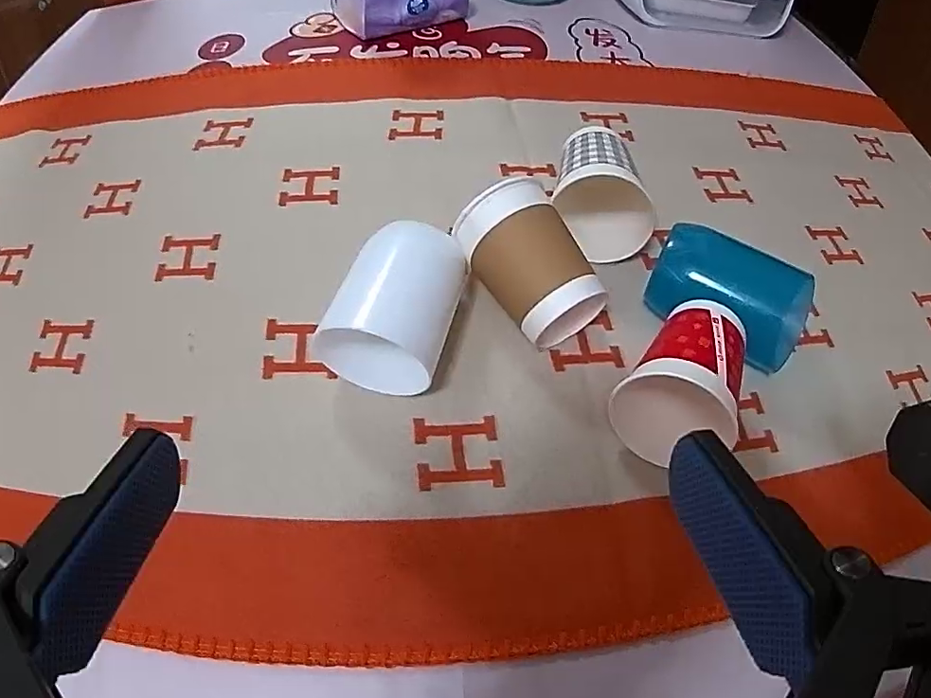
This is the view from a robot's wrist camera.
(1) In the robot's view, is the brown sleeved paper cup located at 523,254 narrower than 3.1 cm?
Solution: no
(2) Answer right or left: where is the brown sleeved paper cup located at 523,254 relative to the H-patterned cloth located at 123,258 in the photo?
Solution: right
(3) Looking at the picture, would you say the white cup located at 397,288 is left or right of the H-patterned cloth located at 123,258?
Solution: right
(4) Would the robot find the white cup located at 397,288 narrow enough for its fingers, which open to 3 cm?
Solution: no
